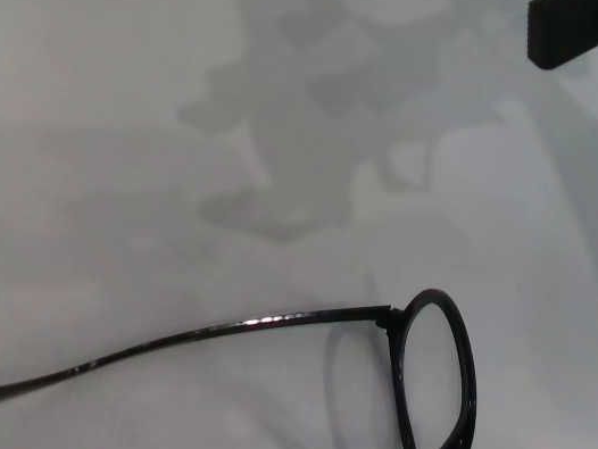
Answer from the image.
Which is nearest the camera out of the spot at (514, 409) and the spot at (464, 156)? spot at (514, 409)
What's the depth of the spot at (217, 263) in this frame (millimeters)? Leave out the unit. 240
The spot at (241, 205) and the spot at (105, 379): distance (millimeters)? Leave out the unit. 82
Distance of the spot at (105, 379) from the lens (millimeters)? Leave out the unit. 205
